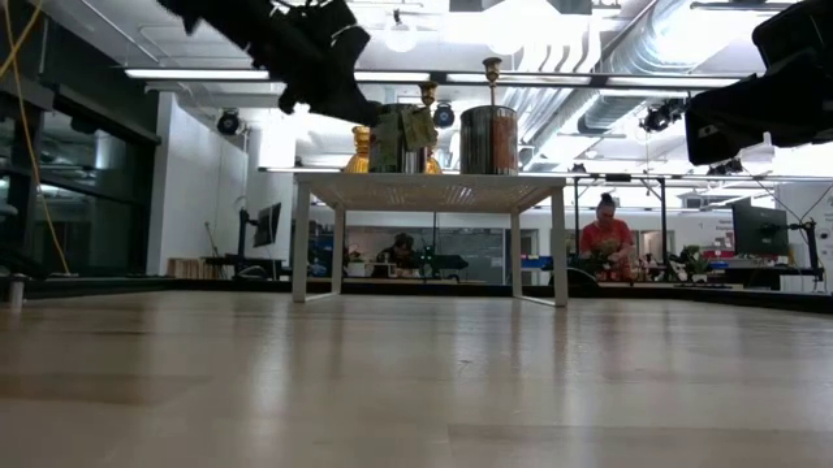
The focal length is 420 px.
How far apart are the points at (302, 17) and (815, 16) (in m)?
0.444
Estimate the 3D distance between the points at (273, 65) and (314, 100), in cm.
6.1
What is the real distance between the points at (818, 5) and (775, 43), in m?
0.036
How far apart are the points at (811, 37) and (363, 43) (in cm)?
37.0
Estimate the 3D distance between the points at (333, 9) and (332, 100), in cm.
9.7
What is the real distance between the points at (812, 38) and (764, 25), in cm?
4.0
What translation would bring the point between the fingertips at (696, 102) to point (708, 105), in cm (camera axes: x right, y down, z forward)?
0.5, 0.5, -0.6
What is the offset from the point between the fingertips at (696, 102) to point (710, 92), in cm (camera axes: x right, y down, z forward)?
0.7, -0.6, -0.5
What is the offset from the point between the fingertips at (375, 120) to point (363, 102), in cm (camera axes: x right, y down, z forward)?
-1.1, -1.5, -2.2
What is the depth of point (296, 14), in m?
0.434
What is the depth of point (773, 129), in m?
0.332
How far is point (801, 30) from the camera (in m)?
0.343
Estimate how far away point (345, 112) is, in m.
0.485
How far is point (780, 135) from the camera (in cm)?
36.5
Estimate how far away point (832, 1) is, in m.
0.323
